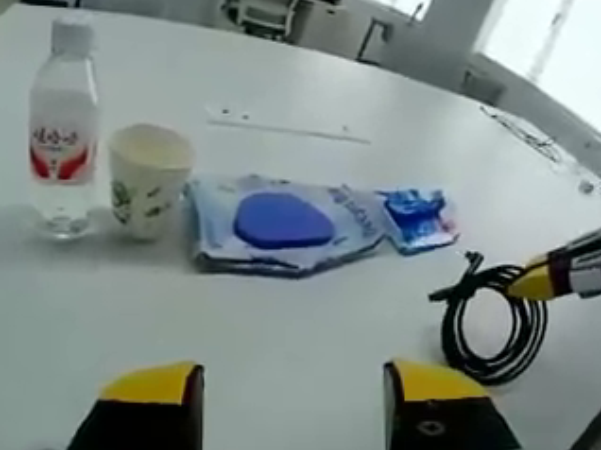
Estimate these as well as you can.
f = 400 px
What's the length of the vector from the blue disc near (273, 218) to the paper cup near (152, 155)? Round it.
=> roughly 14 centimetres
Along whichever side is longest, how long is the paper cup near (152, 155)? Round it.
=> Around 10 centimetres long.
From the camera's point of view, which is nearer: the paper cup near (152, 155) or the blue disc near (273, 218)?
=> The paper cup is nearer.
